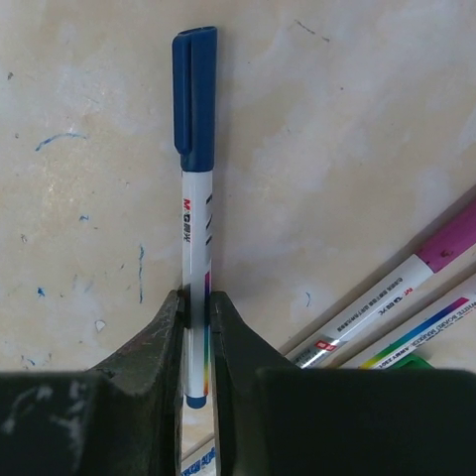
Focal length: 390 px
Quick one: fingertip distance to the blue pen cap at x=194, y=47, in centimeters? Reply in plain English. The blue pen cap at x=194, y=47 sits 8.5 centimeters from the gripper's fingertips.
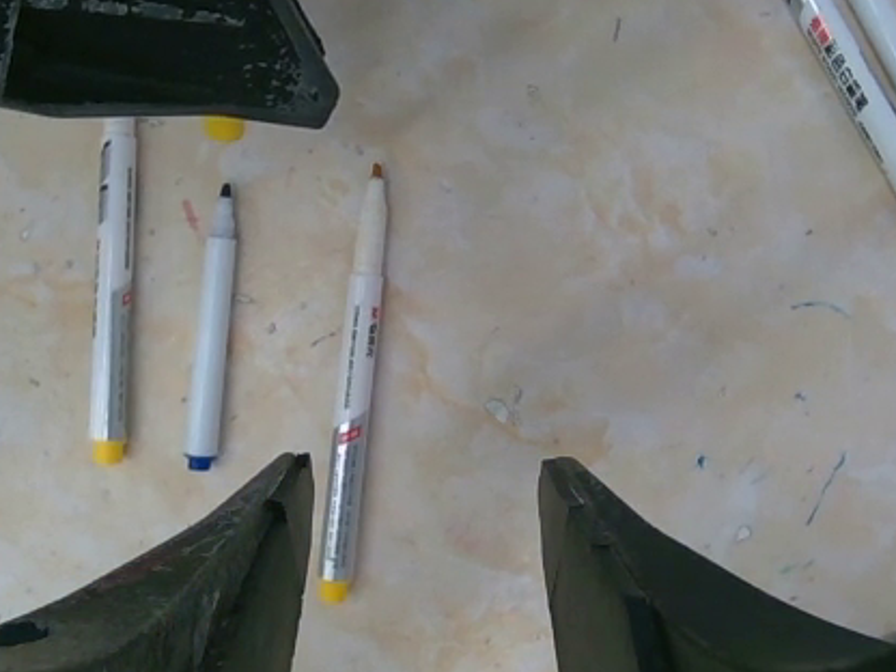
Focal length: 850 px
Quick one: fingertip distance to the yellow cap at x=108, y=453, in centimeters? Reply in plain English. The yellow cap at x=108, y=453 sits 14.8 centimeters from the gripper's fingertips.
